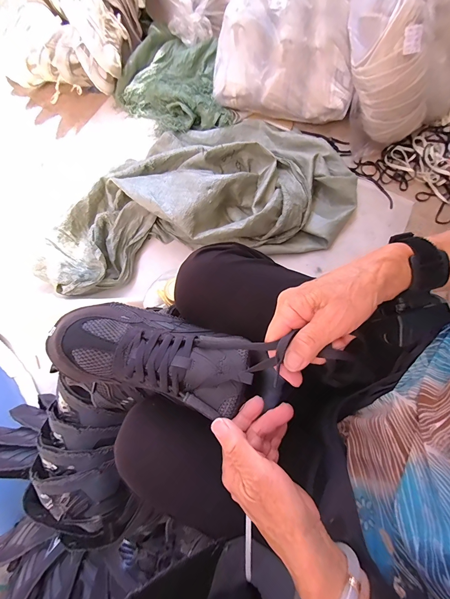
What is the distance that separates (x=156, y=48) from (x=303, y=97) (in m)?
0.537

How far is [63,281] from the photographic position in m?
0.708

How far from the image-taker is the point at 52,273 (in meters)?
0.717

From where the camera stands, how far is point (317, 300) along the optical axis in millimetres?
234

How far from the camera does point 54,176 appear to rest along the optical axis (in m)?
0.924

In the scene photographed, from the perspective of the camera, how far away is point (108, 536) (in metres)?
0.395

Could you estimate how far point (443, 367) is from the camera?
310 mm

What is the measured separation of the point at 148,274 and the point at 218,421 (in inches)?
23.16

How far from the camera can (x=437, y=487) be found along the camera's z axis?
255 millimetres

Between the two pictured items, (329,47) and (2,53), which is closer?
(329,47)

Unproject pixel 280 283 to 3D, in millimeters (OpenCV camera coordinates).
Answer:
(69, -20, 355)

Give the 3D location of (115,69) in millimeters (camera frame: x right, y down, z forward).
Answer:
(-338, -711, 883)

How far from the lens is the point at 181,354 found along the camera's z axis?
28.6 centimetres

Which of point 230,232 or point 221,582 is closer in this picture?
point 221,582

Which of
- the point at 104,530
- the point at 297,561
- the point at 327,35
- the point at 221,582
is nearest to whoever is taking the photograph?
the point at 297,561

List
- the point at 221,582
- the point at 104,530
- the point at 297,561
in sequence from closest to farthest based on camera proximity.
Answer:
1. the point at 297,561
2. the point at 221,582
3. the point at 104,530

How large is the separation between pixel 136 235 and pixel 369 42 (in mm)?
794

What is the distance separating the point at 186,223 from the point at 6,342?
57.1cm

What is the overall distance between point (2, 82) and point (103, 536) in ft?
4.676

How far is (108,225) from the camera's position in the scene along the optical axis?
780mm

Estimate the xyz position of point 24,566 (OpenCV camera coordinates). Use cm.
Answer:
(-34.8, 46.3, 49.7)

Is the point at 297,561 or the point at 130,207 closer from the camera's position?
the point at 297,561

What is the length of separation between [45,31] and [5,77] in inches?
8.52
